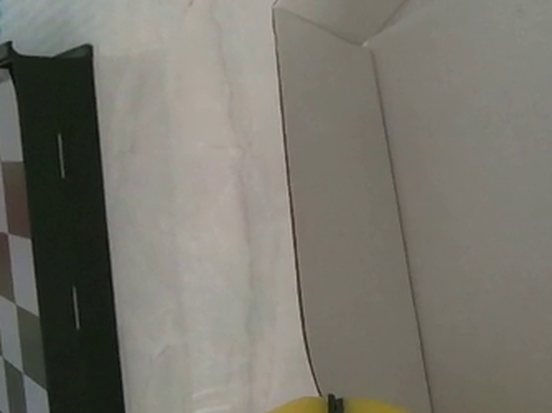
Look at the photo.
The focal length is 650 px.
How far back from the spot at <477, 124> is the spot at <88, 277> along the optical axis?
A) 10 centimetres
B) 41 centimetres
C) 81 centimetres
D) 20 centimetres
D
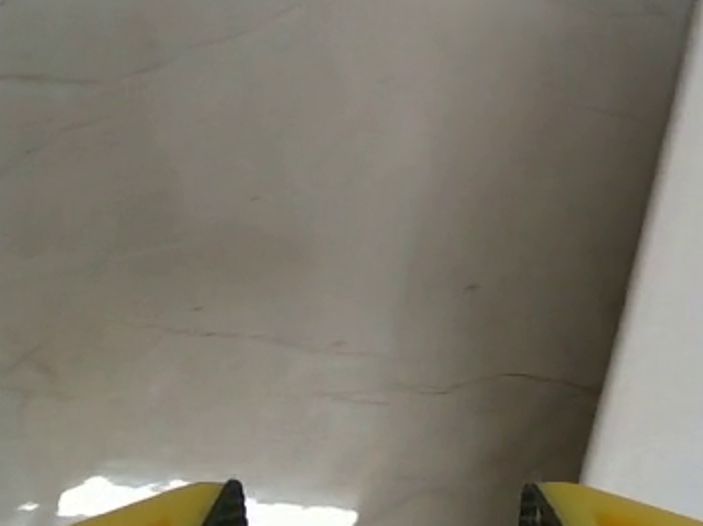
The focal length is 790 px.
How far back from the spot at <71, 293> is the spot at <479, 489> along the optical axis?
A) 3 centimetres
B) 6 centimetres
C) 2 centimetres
A
